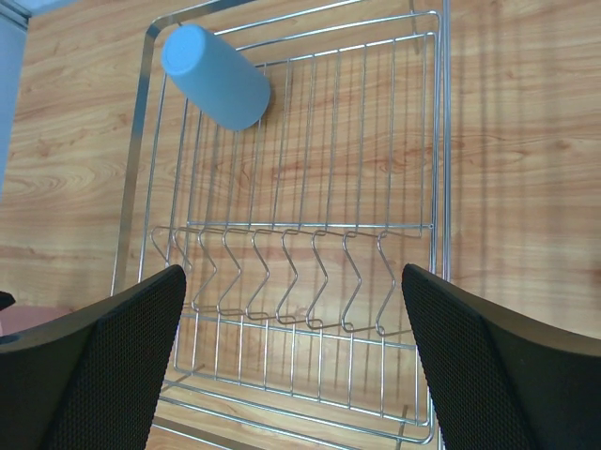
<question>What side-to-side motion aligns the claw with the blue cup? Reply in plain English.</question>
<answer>It's 76 mm left.</answer>
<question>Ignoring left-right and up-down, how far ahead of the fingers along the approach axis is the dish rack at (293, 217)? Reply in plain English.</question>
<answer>About 189 mm, forward only.</answer>
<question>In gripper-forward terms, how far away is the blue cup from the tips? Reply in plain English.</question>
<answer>242 mm.</answer>
